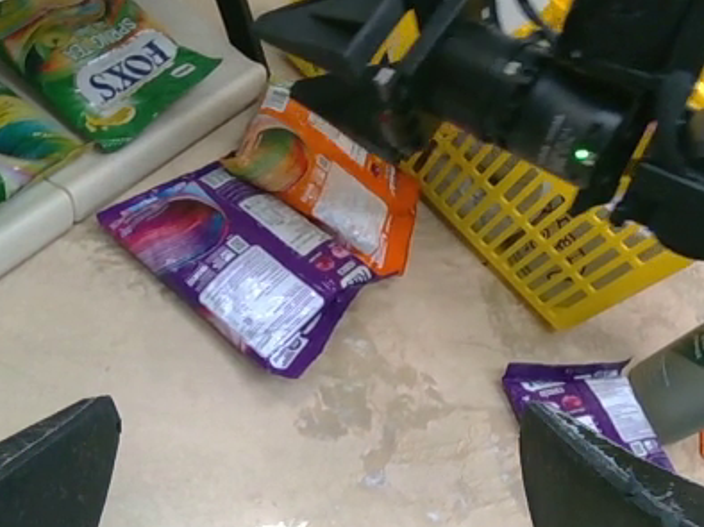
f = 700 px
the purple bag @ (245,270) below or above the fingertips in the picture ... above
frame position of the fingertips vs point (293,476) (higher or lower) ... higher
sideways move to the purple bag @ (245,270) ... 61 mm left
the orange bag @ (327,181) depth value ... 538 mm
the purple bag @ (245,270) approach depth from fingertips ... 240 mm
